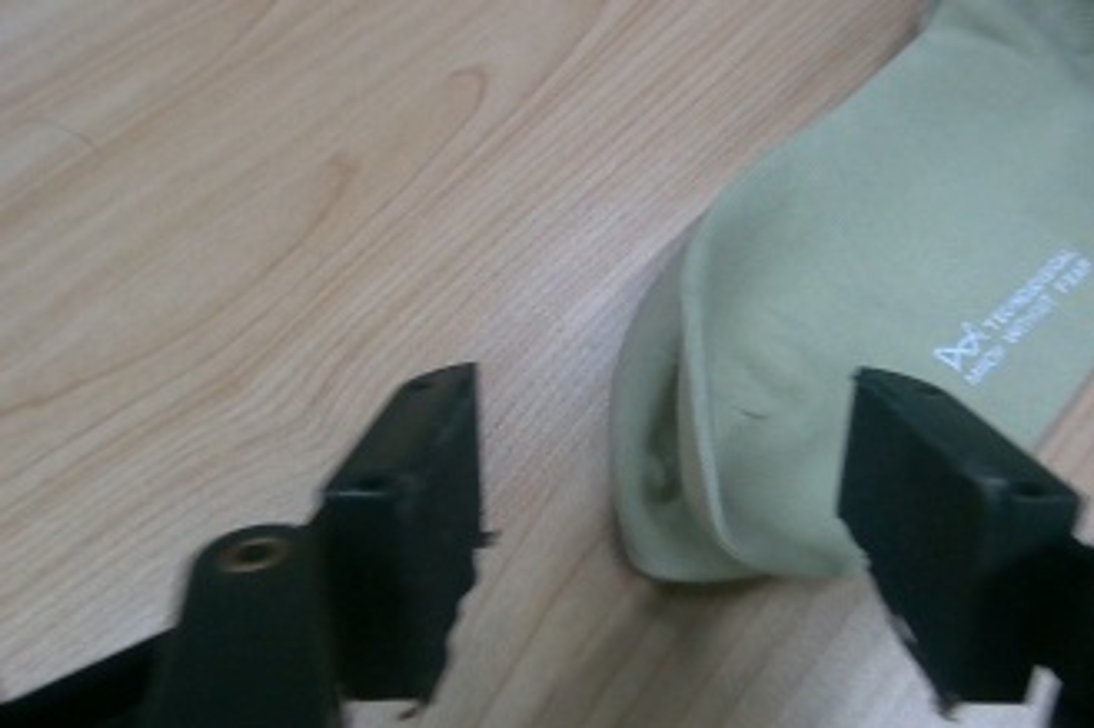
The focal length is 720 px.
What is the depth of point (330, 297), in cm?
15.8
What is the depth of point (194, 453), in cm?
14.3
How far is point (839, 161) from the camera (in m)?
0.156
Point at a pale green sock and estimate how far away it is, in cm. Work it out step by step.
Pixel: (942, 244)
Edge pixels: (795, 140), (1047, 428)
Span in the image = sqrt((1047 - 795)^2 + (428 - 140)^2) = 383 px
True span: about 7.7 cm
Distance = focal length * true span / span in the image = 720 * 7.7 / 383 = 14.5 cm
